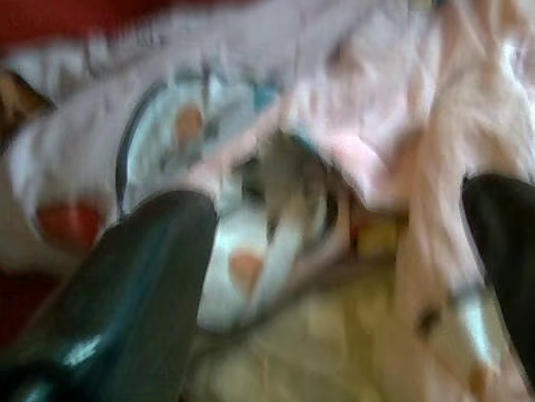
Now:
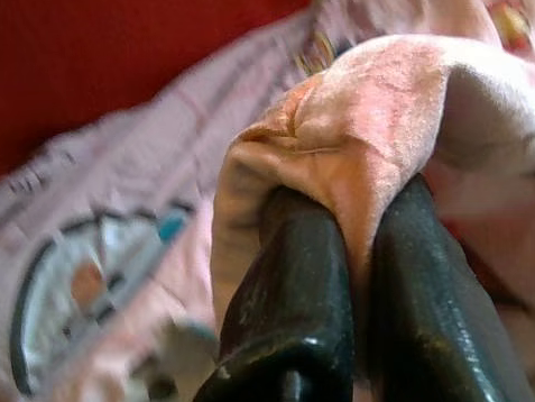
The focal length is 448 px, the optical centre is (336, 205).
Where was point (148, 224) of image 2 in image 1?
[249, 89]
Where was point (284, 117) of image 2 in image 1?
moved
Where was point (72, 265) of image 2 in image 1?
[179, 107]
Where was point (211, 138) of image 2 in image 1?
[312, 36]
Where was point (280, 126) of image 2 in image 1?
moved
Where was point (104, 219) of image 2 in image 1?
[212, 77]
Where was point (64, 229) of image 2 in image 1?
[176, 78]
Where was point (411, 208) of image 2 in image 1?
moved
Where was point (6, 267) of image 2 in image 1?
[124, 97]
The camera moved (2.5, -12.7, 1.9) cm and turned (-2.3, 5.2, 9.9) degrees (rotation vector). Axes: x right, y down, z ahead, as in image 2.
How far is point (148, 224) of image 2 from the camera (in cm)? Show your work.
In image 1: (249, 89)
Lens distortion: small
Without the rotation = (249, 89) rotated by (2.3, -5.2, -9.9) degrees = (184, 88)
Shift in y = 88 - 224 = -136 px
Pixels from centre = 88 - 205 = -117 px
Depth = (focal length · move down - pixels from centre · move ahead) / shift = (448 · (-12.7) - (-117) · 1.9) / (-136) = (-5689.6 - (-222.3)) / (-136) = -5467.3 / (-136) = 40.2 cm
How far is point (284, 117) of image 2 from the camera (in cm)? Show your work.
In image 1: it moved, so can't triangulate
Depth ≈ 9.0 cm
